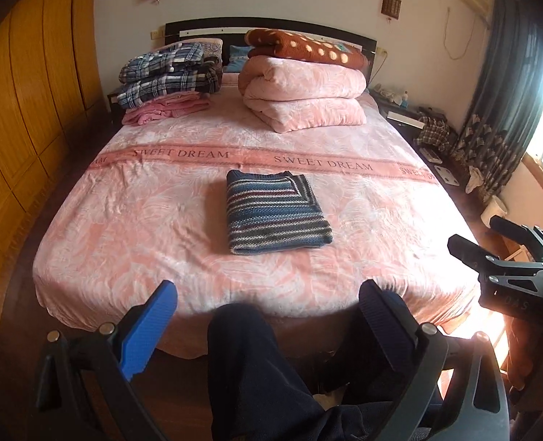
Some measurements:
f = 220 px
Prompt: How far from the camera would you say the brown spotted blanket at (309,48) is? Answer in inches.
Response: Around 29.8 in.

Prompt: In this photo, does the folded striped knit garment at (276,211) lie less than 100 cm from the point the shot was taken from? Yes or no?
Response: Yes.

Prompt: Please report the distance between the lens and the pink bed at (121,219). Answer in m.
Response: Around 0.564 m.

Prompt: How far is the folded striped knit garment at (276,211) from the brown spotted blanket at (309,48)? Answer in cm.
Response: Around 77.8 cm.

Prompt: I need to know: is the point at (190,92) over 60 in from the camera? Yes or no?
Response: No.

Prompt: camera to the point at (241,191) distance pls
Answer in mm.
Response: Around 593 mm.

